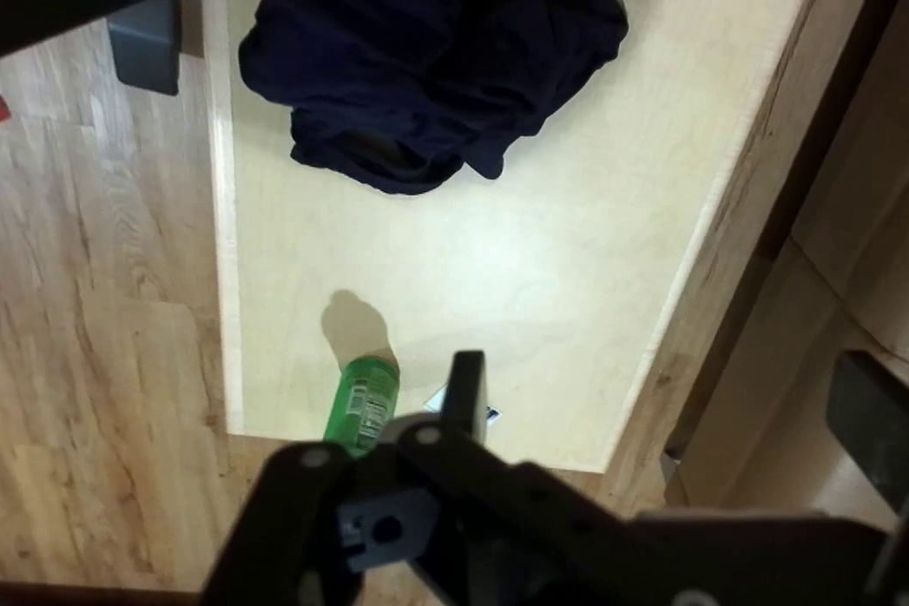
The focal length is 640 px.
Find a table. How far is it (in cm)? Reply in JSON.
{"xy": [504, 252], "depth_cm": 67.9}
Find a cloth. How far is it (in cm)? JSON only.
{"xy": [435, 78], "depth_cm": 44.2}
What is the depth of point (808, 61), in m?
1.027
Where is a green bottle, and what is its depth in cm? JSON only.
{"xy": [364, 403], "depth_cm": 68.0}
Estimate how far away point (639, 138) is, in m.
0.616
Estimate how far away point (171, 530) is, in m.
1.609
